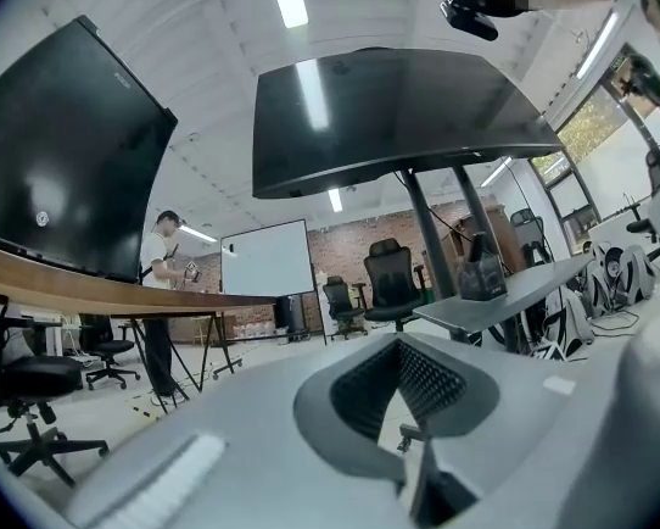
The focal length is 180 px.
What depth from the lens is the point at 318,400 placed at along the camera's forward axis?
4.9 centimetres

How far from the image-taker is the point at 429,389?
0.202 feet

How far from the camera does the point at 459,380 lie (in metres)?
0.049

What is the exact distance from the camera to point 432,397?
6.0cm

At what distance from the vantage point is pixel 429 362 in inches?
2.43

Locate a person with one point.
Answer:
(156, 255)

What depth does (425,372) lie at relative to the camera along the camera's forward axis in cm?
6.3

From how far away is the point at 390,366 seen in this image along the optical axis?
3.01 inches

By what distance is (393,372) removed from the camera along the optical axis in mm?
79
